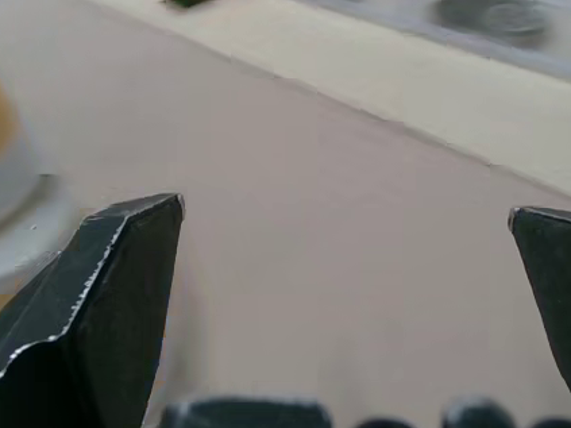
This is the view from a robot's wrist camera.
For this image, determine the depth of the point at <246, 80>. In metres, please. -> 0.409 metres
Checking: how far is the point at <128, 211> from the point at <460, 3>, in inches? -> 13.6 inches
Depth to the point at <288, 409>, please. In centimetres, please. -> 5.6 centimetres
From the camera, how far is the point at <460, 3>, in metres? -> 0.358 metres
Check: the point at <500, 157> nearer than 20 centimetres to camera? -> Nope
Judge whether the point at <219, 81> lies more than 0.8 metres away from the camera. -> Nope
